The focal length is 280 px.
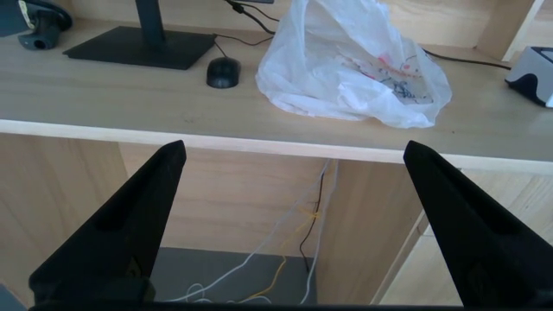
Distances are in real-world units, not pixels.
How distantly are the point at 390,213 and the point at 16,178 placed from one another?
77.4 centimetres

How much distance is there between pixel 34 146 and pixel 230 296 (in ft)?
2.782

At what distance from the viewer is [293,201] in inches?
42.40

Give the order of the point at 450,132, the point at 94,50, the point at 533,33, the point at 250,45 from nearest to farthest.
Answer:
the point at 450,132 < the point at 94,50 < the point at 250,45 < the point at 533,33

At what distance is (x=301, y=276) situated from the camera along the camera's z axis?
119.8 cm

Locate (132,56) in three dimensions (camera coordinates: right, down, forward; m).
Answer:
(-0.259, -0.190, 0.506)

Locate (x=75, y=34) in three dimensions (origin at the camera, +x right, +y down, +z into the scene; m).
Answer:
(-0.429, -0.273, 0.600)

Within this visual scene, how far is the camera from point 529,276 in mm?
68

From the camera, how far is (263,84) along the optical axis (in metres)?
0.431

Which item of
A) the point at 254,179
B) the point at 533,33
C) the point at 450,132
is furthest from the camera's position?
the point at 254,179

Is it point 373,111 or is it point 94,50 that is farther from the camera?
point 94,50

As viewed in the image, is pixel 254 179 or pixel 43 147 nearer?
pixel 43 147

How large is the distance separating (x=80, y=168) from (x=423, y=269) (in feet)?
2.839

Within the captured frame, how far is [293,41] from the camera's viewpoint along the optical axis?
419 mm

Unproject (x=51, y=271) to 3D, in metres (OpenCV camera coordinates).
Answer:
(-0.053, 0.025, 0.066)

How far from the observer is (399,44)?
1.673 ft

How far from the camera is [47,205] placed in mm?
691

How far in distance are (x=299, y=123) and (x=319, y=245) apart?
2.926ft

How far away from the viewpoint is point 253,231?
119.8 centimetres

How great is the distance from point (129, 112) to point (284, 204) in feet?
2.577

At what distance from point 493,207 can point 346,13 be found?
51.1 centimetres

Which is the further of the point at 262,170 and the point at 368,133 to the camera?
the point at 262,170

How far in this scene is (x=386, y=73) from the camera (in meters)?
0.517
